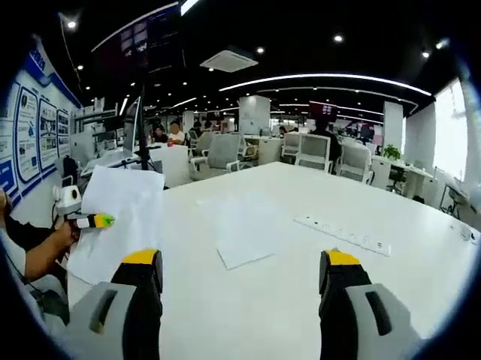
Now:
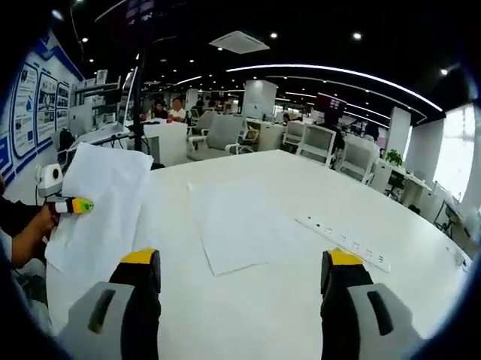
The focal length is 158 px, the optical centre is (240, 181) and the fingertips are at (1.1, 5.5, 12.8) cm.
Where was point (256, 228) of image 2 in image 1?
[261, 230]
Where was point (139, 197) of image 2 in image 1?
[155, 211]
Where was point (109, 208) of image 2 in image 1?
[129, 222]
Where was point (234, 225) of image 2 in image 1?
[242, 229]
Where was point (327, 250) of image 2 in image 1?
[325, 249]
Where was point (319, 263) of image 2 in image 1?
[318, 262]
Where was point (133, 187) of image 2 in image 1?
[149, 202]
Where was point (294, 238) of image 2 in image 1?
[295, 235]
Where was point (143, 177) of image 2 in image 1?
[157, 193]
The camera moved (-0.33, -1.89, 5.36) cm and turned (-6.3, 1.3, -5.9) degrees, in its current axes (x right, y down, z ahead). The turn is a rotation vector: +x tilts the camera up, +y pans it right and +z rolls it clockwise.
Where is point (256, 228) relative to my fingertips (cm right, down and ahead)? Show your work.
Same point in image 1: (261, 230)
Lens distortion: small
With the camera's turn undone = (261, 230) rotated by (6.3, -1.3, 5.9) degrees = (253, 213)
Shift in y = 213 - 228 = -15 px
Pixels from centre = 213 - 181 = 32 px
Depth = (focal length * move down - pixels from centre * move ahead) / shift = (158 * (-1.89) - 32 * 5.36) / (-15) = (-298.62 - 171.52) / (-15) = -470.14 / (-15) = 31.3 cm
Right of the camera ≈ 3.3 cm
Down from the camera ≈ 9.6 cm
Offset = (right, down, depth) - fingertips = (3.3, 9.6, 31.3) - (1.1, 5.5, 12.8) = (2.2, 4.1, 18.5) cm
Between the fingers? no
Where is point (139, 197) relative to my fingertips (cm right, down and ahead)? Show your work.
Same point in image 1: (155, 211)
Lens distortion: too large to triangulate
Estimated depth ≈ 25.9 cm
Right of the camera ≈ -19.5 cm
Down from the camera ≈ 3.0 cm
Offset = (right, down, depth) - fingertips = (-19.5, 3.0, 25.9) - (1.1, 5.5, 12.8) = (-20.6, -2.5, 13.1) cm
Between the fingers? no
